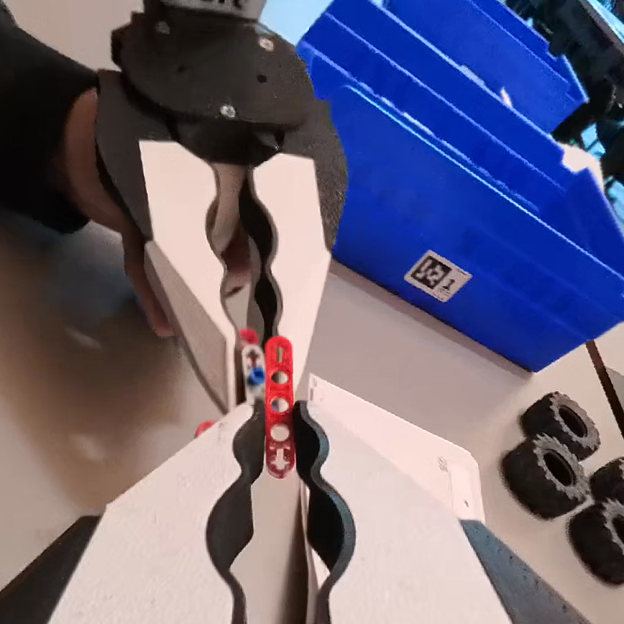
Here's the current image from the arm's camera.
**Question:** What's the camera's distance to the thin red beam located at 278,382?
**Answer:** In this image, the depth of the thin red beam located at 278,382 is roughly 0.158 m.

**Question:** Length of the straight line joining the thin red beam located at 278,382 and the point at 609,497?
**Answer:** As the crow flies, the thin red beam located at 278,382 to the point at 609,497 is 0.367 m.

**Question:** So how far away from us is the point at 476,281 in this picture?
**Answer:** Measured from the camera, the point at 476,281 is 0.452 m away.

